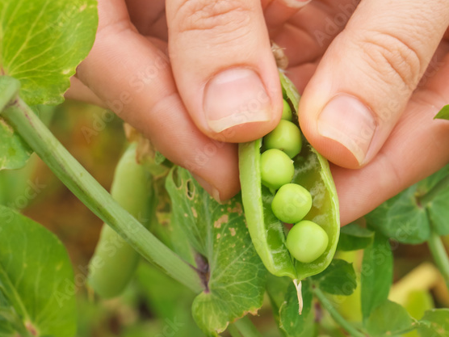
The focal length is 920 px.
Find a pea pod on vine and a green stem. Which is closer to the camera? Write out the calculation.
Pea pod on vine: at (264, 199), depth ≈ 23.6 cm
Green stem: at (98, 196), depth ≈ 20.9 cm
Compare the depths: 20.9 < 23.6
Answer: green stem
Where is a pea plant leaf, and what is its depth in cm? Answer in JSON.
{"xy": [217, 254], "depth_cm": 22.4}
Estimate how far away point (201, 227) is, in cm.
23.2
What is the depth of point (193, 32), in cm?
23.5
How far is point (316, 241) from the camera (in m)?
0.220
